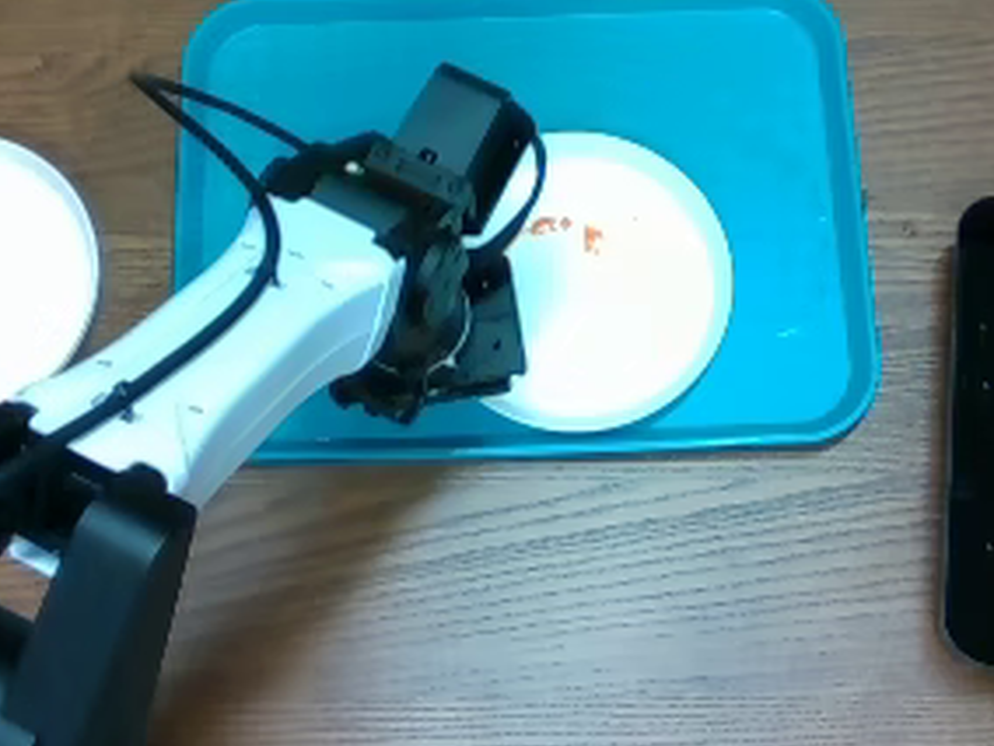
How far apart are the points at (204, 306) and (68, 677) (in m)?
0.141
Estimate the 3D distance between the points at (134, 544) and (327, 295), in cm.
15.0
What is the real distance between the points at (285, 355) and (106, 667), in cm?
13.6
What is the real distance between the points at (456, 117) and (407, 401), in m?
0.170
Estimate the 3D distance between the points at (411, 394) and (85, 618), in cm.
36.3
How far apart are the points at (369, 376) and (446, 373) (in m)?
0.039
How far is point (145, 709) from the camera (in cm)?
50.2
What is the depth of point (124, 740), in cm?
49.6
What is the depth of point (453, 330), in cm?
76.4
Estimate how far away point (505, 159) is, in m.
0.733
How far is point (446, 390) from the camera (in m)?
0.804
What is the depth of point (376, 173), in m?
0.647
